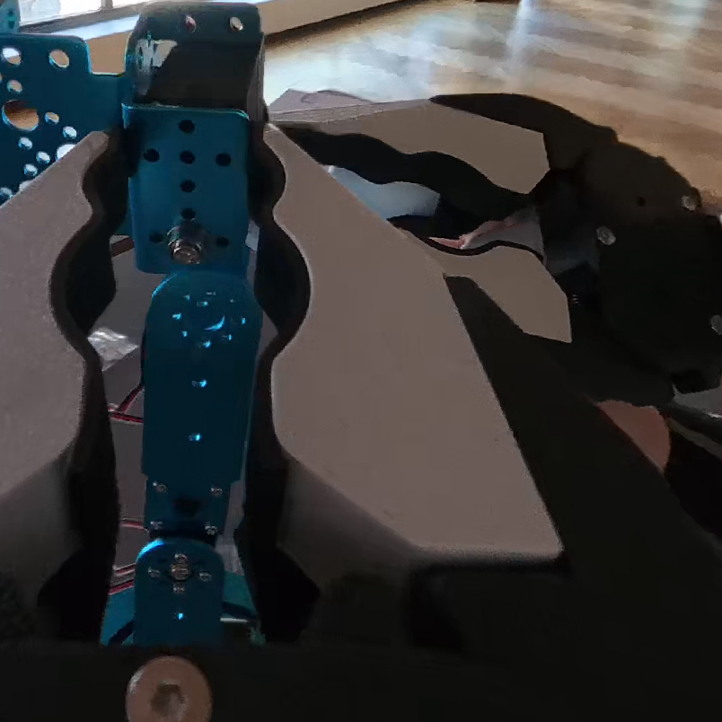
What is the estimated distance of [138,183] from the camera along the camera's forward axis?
13.3 cm

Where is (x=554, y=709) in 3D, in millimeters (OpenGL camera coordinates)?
(11, -23, -61)

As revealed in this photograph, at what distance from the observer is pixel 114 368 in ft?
1.805

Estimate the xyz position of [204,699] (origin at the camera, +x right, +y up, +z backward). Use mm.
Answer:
(-12, -23, -56)

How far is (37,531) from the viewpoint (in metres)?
0.069

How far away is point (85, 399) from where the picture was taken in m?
0.076

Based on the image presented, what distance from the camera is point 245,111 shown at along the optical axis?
12.8 cm

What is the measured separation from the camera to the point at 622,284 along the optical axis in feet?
0.751

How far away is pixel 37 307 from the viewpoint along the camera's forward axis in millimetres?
83

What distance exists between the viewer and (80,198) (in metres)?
0.100

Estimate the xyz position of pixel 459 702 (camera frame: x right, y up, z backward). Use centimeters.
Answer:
(0.5, -2.2, -6.0)

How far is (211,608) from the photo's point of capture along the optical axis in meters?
0.216
